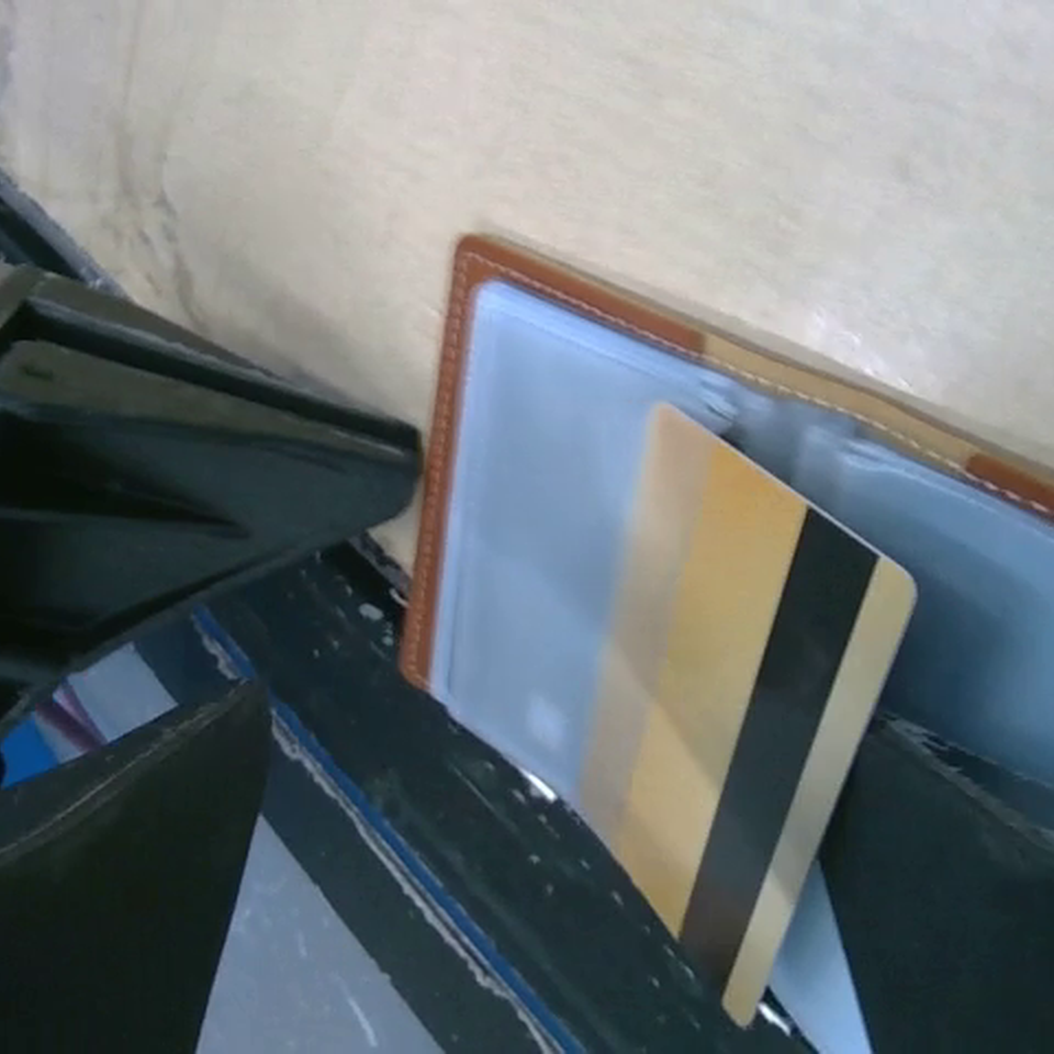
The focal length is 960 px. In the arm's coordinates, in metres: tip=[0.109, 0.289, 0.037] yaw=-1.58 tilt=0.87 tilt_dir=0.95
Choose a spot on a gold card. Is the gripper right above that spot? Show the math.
Gold card: at (738, 703)
Spot straight below the gripper: (622, 661)
Error right in the image ≈ 0.027 m
Error up in the image ≈ 0.005 m (measured parallel to the ground, though from here the point appears below the landing spot)
Image right, in the arm's axes = (cos(yaw), sin(yaw)) = (cos(-1.58), sin(-1.58)) = (-0.009, -1.000)
Image up, in the arm's axes = (-sin(yaw), cos(yaw)) = (1.000, -0.009)
Move = error right × image right + error up × image up = 0.027 × (-0.009, -1.000) + 0.005 × (1.000, -0.009) = (0.005, -0.027) m
New position = tip + move = (0.109, 0.289) + (0.005, -0.027) = (0.114, 0.262) m
Length of the move = √(0.005² + (-0.027)²) = 0.027 m
Lined up (within 0.02 m)? 0.027 ≥ 0.02, so no
